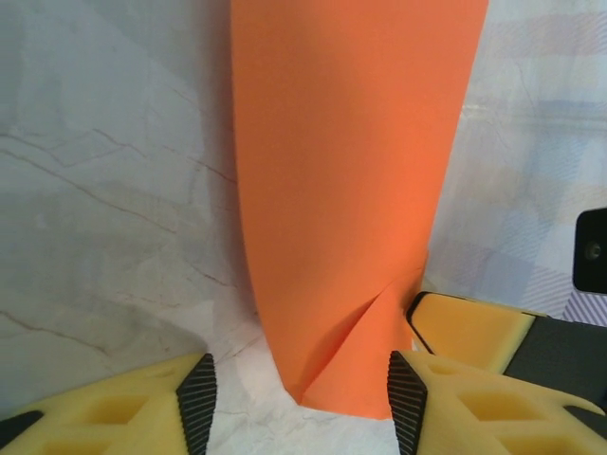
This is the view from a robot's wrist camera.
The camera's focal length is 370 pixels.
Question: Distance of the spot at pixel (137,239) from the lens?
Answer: approximately 3 inches

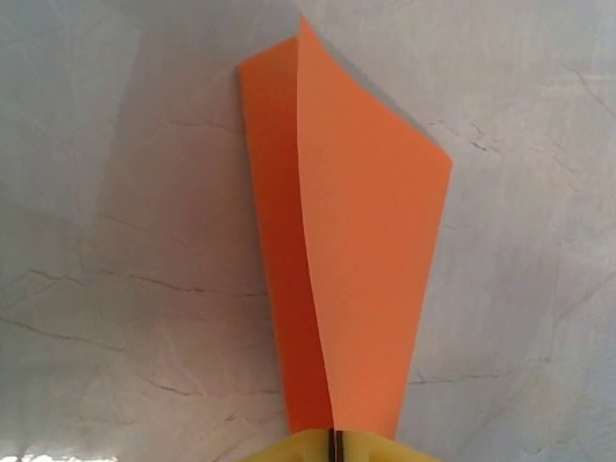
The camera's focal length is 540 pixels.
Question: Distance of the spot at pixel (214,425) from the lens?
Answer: approximately 5 inches

